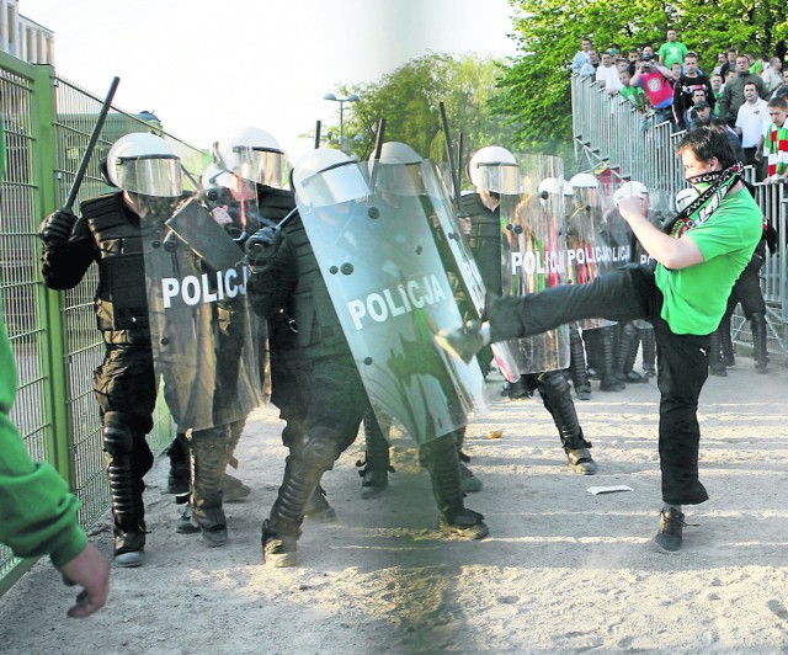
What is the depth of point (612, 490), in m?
5.195
